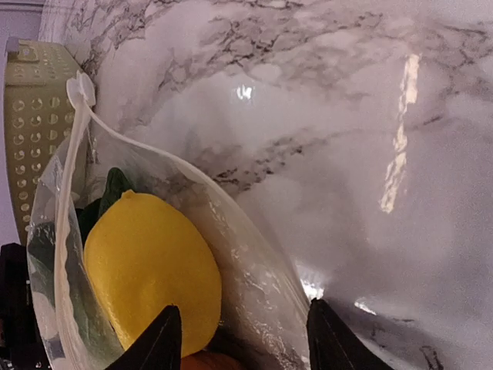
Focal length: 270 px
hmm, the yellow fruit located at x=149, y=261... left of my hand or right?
left

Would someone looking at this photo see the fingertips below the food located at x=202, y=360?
no

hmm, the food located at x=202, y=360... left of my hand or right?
left

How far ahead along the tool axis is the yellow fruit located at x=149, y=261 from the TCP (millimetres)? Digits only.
17

